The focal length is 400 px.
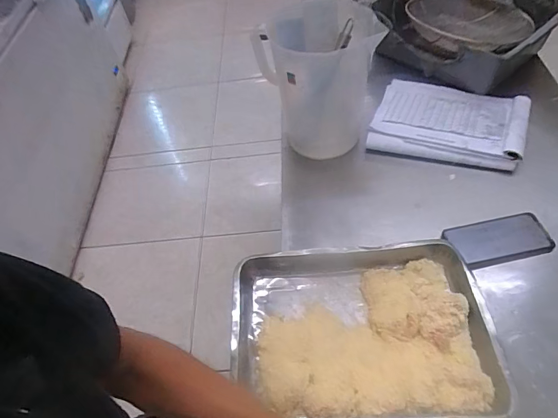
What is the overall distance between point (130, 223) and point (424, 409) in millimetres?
1868

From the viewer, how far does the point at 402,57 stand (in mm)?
1043

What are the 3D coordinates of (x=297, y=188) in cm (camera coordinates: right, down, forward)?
(4.1, -4.5, 87.2)

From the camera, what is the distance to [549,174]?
0.794m

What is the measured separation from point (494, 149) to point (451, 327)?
0.410 meters

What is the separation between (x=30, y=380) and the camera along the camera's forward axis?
0.253 m

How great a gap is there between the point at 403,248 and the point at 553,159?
1.328ft

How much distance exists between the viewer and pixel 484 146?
2.690 ft

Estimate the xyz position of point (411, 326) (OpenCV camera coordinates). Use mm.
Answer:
(204, 181, 610)

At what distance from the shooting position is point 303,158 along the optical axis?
912mm

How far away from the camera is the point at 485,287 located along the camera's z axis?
66.4 centimetres

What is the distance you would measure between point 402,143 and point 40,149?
163.3 cm

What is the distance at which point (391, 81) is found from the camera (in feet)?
3.419

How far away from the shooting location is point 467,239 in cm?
71.5

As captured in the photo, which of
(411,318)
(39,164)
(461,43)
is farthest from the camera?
(39,164)

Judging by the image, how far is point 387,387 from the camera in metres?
0.569

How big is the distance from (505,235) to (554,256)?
0.265ft

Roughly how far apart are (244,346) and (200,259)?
4.103ft

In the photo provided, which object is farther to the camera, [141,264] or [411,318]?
[141,264]

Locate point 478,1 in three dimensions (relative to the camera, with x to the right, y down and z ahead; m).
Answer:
(0.557, -0.580, 1.105)

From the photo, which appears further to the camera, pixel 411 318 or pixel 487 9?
pixel 487 9

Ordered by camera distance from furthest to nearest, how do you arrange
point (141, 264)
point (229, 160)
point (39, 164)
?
point (229, 160), point (141, 264), point (39, 164)

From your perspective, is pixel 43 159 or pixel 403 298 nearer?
pixel 403 298
